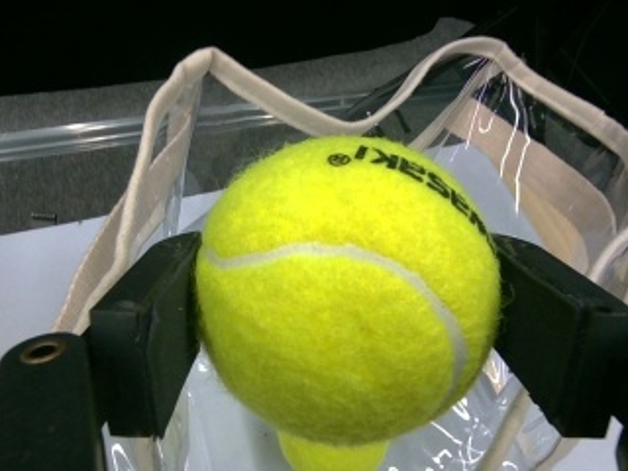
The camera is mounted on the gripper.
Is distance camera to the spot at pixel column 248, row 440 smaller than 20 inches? Yep
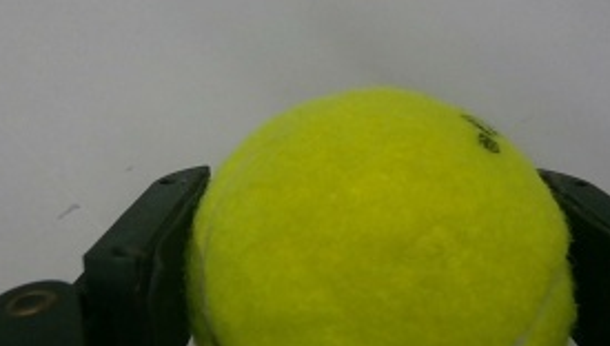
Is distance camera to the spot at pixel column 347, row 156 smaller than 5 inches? Yep
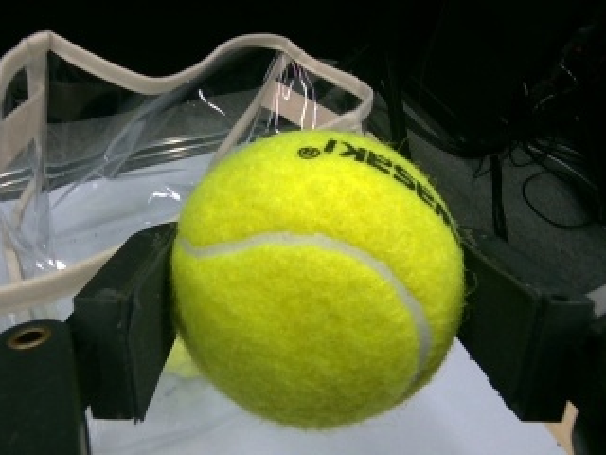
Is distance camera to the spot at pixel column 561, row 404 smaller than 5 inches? Yep
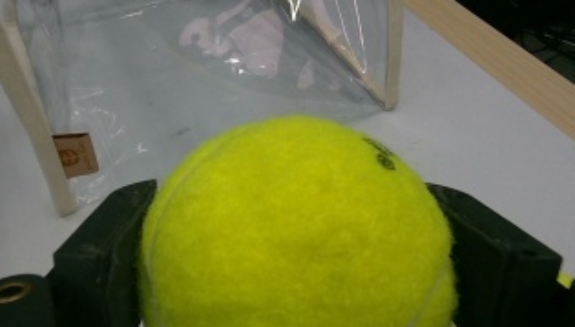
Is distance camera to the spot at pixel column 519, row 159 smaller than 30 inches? Yep
